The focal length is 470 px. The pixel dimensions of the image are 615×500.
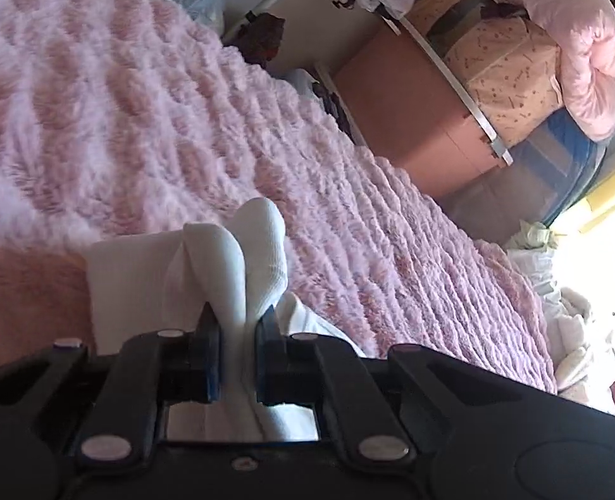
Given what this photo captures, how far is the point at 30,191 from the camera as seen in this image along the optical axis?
26.6cm

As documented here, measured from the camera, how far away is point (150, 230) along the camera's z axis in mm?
333

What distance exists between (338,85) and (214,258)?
1.661 m

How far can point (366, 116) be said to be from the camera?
5.106 feet

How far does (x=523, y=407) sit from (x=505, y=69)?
1.423 metres

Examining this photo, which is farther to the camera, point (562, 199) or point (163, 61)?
point (562, 199)

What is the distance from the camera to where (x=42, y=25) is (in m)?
0.353

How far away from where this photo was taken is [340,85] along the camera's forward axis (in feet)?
5.470

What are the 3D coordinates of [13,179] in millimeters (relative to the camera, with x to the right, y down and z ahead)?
(-186, -42, 257)

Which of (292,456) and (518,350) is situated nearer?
(292,456)

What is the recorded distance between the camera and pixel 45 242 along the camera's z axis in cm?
26.0

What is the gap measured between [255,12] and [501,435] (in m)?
1.470

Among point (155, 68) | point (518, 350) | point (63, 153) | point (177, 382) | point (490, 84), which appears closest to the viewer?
point (177, 382)

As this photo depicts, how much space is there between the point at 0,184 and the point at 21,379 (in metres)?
0.227

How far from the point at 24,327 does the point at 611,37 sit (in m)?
1.522

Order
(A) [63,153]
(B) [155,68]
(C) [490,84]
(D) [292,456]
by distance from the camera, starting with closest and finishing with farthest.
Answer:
(D) [292,456] → (A) [63,153] → (B) [155,68] → (C) [490,84]

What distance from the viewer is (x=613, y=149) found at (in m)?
1.501

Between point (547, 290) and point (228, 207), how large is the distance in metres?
1.391

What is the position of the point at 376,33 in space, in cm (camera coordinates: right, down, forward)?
(28.3, -82.1, 167.6)

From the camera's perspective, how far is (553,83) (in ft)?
4.145

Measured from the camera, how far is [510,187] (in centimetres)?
162.5

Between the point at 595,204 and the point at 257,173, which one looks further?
the point at 595,204

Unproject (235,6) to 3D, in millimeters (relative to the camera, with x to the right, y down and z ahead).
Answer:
(-219, -781, 1361)
